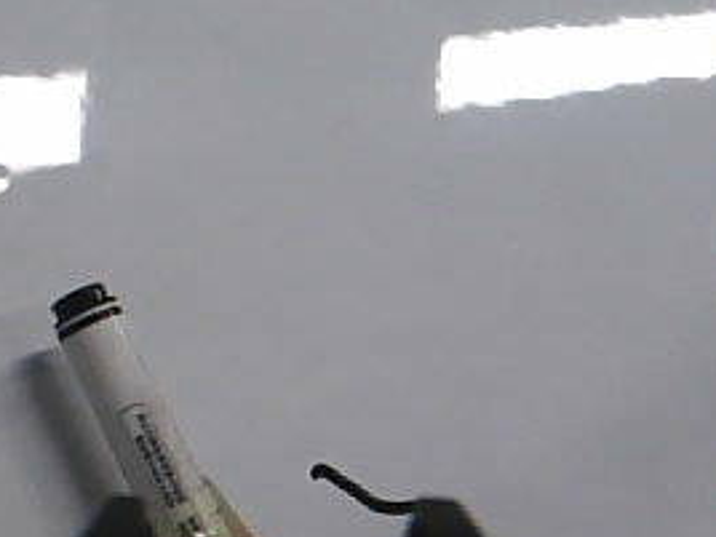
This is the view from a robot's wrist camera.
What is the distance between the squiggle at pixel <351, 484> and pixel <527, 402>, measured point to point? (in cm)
It's about 6.9 cm.
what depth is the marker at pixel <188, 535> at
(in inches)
11.0 in from the camera.
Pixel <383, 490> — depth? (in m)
0.337 m or so.
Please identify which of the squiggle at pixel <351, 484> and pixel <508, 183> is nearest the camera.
It looks like the squiggle at pixel <351, 484> is nearer.
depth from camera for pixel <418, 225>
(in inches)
Looks like 14.9 in.
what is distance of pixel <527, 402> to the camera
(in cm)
37.8 cm, roughly.
